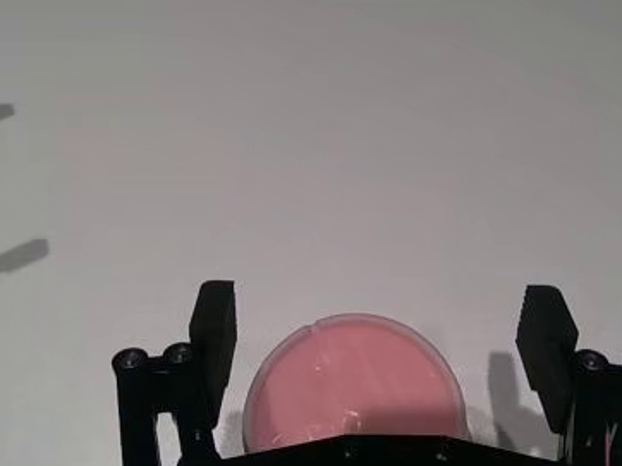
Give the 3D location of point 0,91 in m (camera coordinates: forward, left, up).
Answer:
(0.333, 0.151, 0.069)

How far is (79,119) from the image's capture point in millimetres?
318

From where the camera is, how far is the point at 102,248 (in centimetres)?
28.6

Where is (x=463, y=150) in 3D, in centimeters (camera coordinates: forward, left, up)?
(28.4, -6.4, 3.5)

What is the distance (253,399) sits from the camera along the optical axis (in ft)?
0.546

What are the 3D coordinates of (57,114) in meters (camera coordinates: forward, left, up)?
(0.322, 0.119, 0.056)

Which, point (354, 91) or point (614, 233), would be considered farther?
point (354, 91)

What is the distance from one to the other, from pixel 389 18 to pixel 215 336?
0.216 meters

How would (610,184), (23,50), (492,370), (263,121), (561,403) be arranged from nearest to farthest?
(561,403), (492,370), (610,184), (263,121), (23,50)

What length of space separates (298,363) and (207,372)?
0.027 m

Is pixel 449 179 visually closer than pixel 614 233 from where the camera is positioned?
No

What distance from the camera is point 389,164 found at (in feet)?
0.939

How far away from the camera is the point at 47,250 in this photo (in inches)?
11.39

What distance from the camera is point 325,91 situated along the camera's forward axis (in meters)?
0.307

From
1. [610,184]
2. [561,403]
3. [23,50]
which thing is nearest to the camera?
[561,403]

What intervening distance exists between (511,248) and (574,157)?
0.165ft

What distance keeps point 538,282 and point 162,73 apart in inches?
7.77

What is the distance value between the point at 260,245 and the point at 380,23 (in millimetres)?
126

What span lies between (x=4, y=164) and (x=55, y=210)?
0.039 m

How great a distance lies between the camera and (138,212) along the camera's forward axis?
0.958 feet

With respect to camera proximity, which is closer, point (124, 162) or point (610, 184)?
point (610, 184)

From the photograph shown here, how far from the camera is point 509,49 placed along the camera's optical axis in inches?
11.99

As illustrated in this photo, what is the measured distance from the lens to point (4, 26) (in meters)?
0.353
